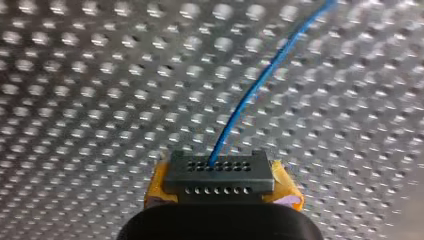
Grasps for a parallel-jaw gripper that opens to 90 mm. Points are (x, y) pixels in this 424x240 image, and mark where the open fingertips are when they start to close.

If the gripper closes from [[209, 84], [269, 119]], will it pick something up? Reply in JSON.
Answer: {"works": true}

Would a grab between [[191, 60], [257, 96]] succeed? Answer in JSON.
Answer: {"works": false, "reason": "slips"}

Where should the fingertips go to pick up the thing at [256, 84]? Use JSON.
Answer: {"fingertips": [[218, 86], [263, 115]]}

